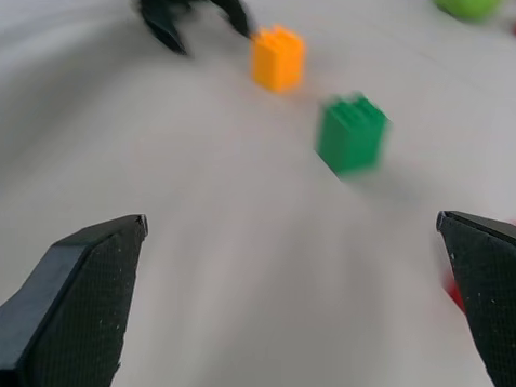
Q1. Measure the width of the orange-yellow brick from the image.
A1. About 4.2 cm.

Q2. What's the camera's distance to the orange-yellow brick?
A2. About 33.7 cm.

